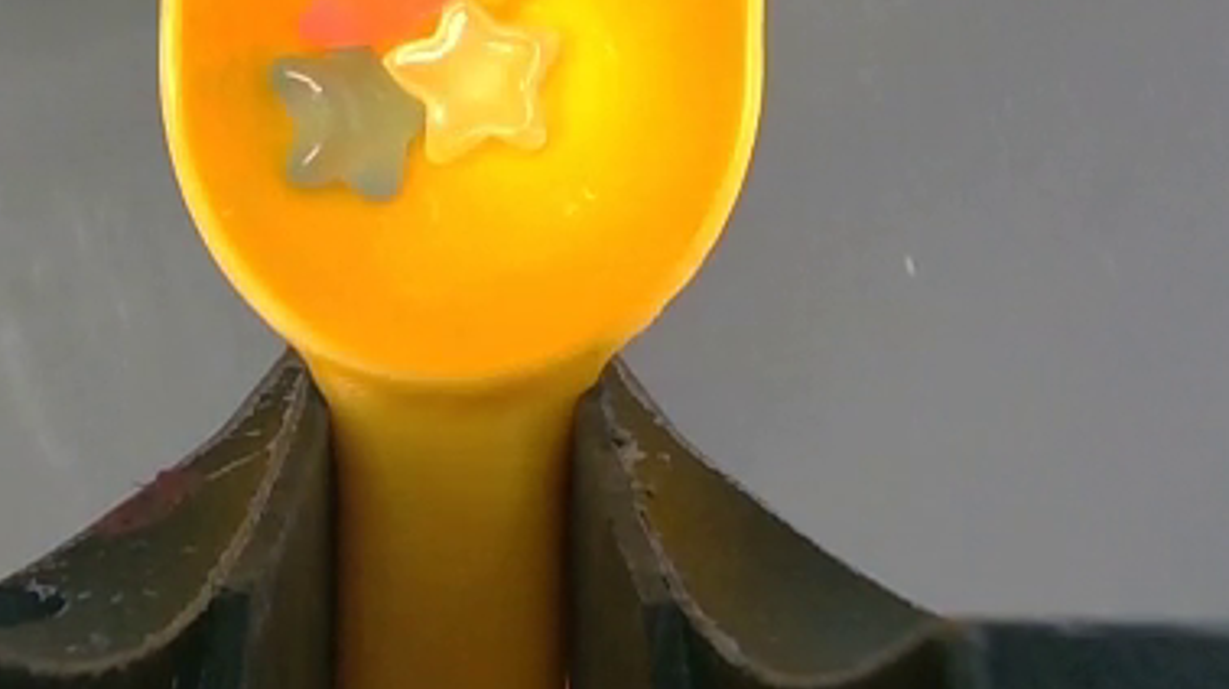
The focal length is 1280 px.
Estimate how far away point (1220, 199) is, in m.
0.528
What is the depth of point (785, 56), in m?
0.431
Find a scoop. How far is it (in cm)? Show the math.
Location: (453, 307)
Opposite edges: (177, 169), (742, 169)
Span in pixels = 742 - 177 = 565 px
Physical span ≈ 5.0 cm
Distance from the camera = focal length × physical span / span in pixels = 1280 × 5.0 / 565 = 11.3 cm
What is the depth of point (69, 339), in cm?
35.8
